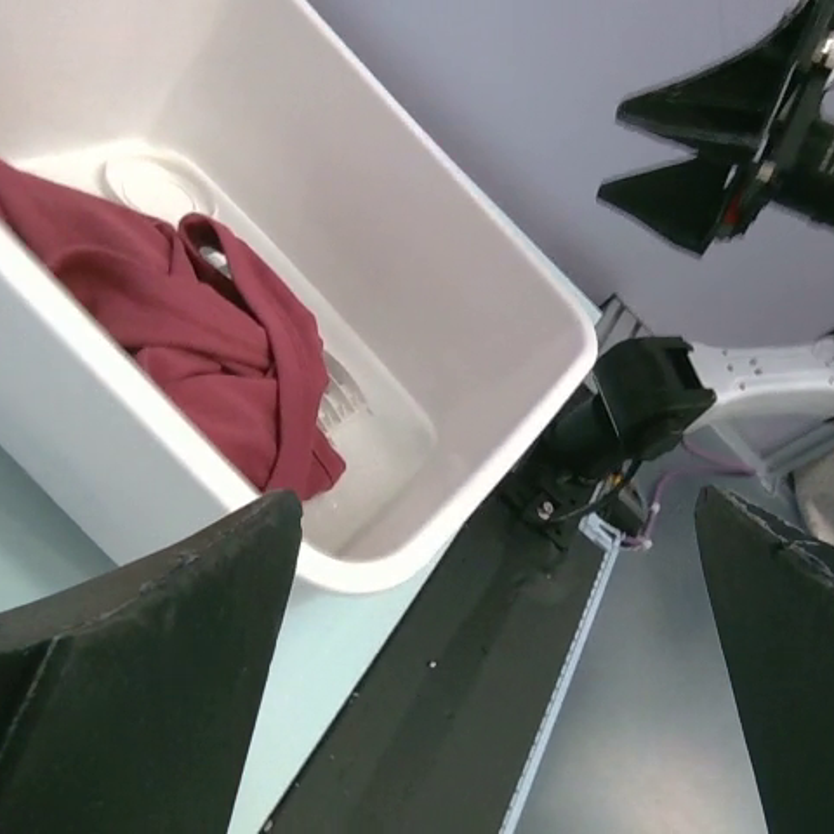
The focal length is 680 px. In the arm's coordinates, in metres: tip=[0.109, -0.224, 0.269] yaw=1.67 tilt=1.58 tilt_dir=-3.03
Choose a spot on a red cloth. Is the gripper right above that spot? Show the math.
Red cloth: at (230, 348)
Where the gripper would land: (156, 758)
Offset right in the picture ~ -0.040 m (measured parallel to the ground, though from here the point appears right of the landing spot)
Offset up in the picture ~ 0.180 m
Picture right, in the arm's axes = (cos(yaw), sin(yaw)) = (cos(1.67), sin(1.67)) = (-0.099, 0.995)
Picture up, in the arm's axes = (-sin(yaw), cos(yaw)) = (-0.995, -0.099)
Move = offset right * picture right + offset up * picture up = -0.040 * (-0.099, 0.995) + 0.180 * (-0.995, -0.099) = (-0.175, -0.058) m
Goal = tip + move = (0.109, -0.224) + (-0.175, -0.058) = (-0.066, -0.282) m
Distance to move = sqrt((-0.175)**2 + (-0.058)**2) = 0.184 m
Lined up (within 0.02 m)? 0.184 >= 0.02, so no
